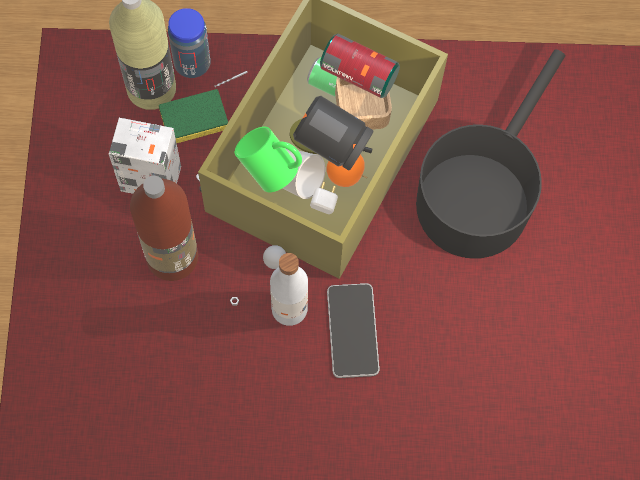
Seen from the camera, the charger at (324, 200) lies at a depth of 7.2 feet.
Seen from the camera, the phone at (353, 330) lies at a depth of 7.2 feet.
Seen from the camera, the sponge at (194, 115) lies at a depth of 7.5 feet.
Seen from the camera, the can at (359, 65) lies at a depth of 7.2 feet.
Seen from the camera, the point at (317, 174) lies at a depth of 7.3 feet.
